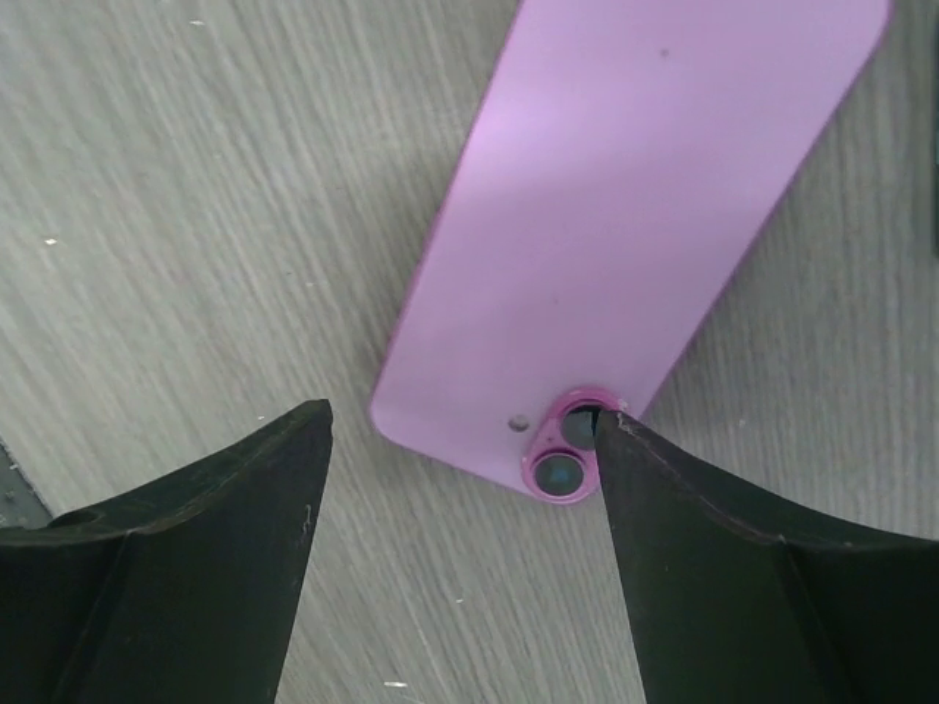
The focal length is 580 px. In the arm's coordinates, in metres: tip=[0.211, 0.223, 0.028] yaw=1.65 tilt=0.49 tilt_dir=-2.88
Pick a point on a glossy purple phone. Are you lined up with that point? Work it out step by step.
Glossy purple phone: pixel (643, 131)
Spot straight below the gripper: (466, 397)
Error right in the picture ~ 0.040 m
Error up in the picture ~ 0.070 m
Picture right, in the arm's axes = (cos(yaw), sin(yaw)) = (cos(1.65), sin(1.65)) = (-0.079, 0.997)
Picture up, in the arm's axes = (-sin(yaw), cos(yaw)) = (-0.997, -0.079)
Move = error right * picture right + error up * picture up = 0.040 * (-0.079, 0.997) + 0.070 * (-0.997, -0.079) = (-0.073, 0.034) m
Goal = tip + move = (0.211, 0.223) + (-0.073, 0.034) = (0.138, 0.257) m
Length of the move = sqrt((-0.073)**2 + 0.034**2) = 0.081 m
Lined up (within 0.02 m)? 0.081 >= 0.02, so no
